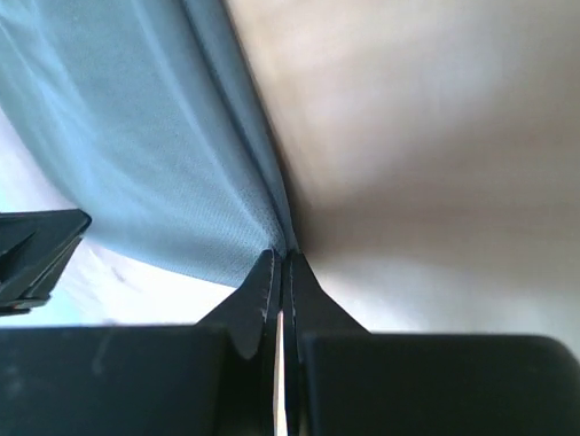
What distance is there between the spot at pixel (16, 173) and the spot at pixel (25, 243)?
A: 21.2 cm
B: 9.1 cm
C: 13.9 cm
A
I want to know how far the spot at pixel (488, 125) is from the camera.
A: 15.2 cm
B: 27.0 cm
C: 8.6 cm
D: 4.8 cm
C
Which sits further from the lens, the spot at pixel (16, 173) or the spot at pixel (25, 243)?
A: the spot at pixel (25, 243)
B: the spot at pixel (16, 173)
B
Tell me if the spot at pixel (290, 194) is farther away than the spot at pixel (157, 289).
A: Yes
B: No
B
I'm wondering how far the spot at pixel (375, 249) is from the spot at pixel (290, 194).
A: 6.1 cm
B: 1.8 cm
C: 3.3 cm
C
If you measured straight from the spot at pixel (157, 289) to the spot at pixel (407, 266) with a ruler, what would you get?
A: 23.4 cm
B: 35.0 cm
C: 52.3 cm
D: 15.6 cm
A
Compute the depth of the spot at pixel (375, 249) in camera coordinates.
A: 12.9 cm
B: 7.8 cm
A
